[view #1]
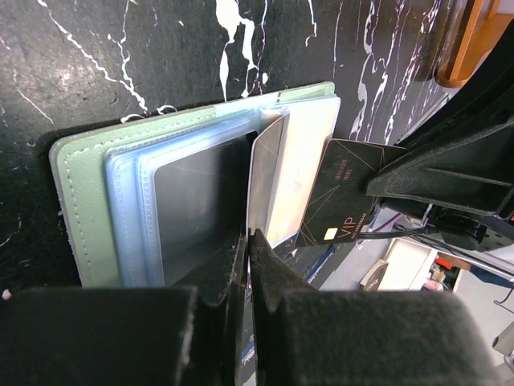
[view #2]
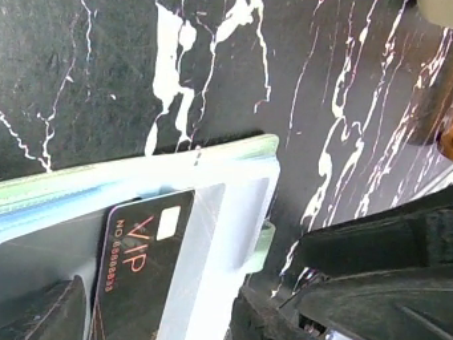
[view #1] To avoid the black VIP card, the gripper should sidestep left.
